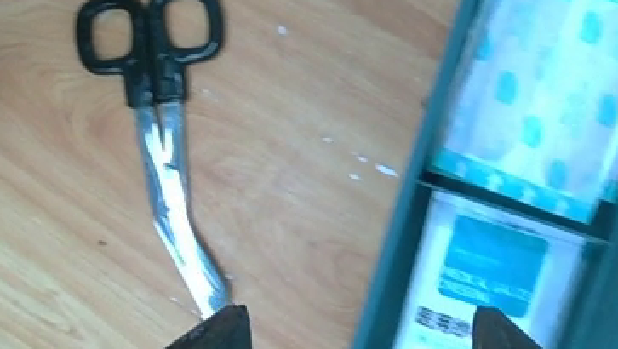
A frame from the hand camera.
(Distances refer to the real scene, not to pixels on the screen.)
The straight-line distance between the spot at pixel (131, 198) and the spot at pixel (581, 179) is 18 cm.
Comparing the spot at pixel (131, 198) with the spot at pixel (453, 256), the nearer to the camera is the spot at pixel (453, 256).
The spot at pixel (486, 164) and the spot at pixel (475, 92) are 3 cm apart.
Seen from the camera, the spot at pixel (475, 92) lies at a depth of 28 cm.
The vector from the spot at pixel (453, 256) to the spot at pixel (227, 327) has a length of 16 cm.
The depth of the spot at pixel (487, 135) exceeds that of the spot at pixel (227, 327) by 15 cm.
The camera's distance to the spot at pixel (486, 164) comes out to 28 cm.
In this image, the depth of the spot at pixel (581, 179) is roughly 27 cm.
